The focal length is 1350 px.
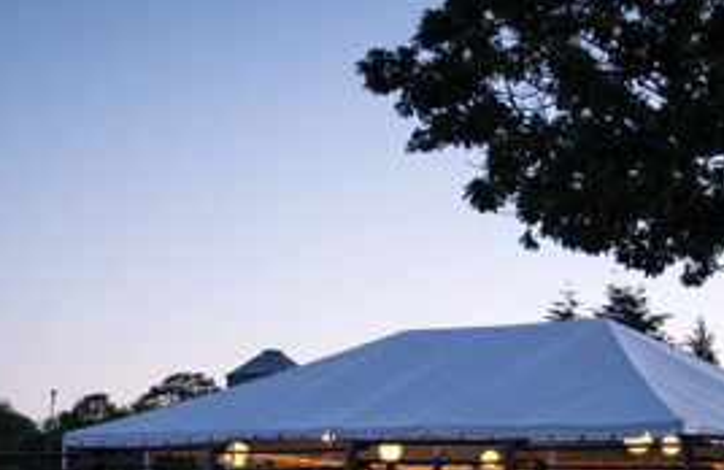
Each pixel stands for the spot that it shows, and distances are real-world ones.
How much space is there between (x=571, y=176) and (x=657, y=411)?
518 inches

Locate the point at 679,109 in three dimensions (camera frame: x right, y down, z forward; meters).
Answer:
(2.65, -1.05, 11.22)

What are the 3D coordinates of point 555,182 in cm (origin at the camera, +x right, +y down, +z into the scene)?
(178, -49, 1243)

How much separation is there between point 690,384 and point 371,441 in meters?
6.87

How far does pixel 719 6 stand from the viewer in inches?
469

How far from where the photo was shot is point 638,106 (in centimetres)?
1182

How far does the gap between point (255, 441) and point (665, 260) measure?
55.2 feet

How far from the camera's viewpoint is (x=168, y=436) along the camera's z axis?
98.3ft

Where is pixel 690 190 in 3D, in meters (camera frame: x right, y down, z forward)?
(2.87, -0.39, 11.77)

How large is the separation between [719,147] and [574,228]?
5.41 ft

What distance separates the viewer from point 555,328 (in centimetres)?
3121

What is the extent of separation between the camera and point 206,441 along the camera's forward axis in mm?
28840

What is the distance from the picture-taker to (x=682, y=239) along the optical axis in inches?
479

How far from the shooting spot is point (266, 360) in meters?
49.1

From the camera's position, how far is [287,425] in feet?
93.8

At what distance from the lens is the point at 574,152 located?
1194 cm
